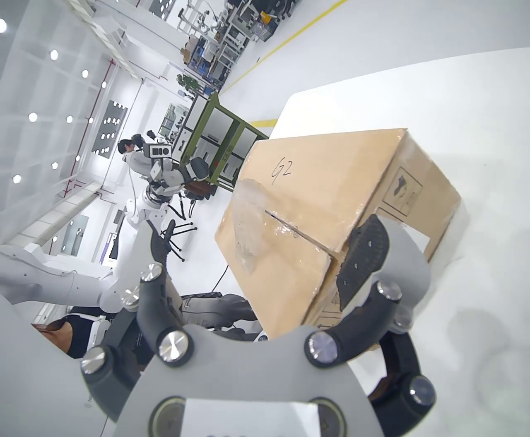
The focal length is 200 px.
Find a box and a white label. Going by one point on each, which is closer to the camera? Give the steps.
Box: at (300, 196), depth ≈ 23.6 cm
White label: at (207, 418), depth ≈ 4.1 cm
Comparison: 4.1 < 23.6
Closer to the camera: white label
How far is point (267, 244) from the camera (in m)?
0.266
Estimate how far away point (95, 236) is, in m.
4.847
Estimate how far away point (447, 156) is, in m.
0.251
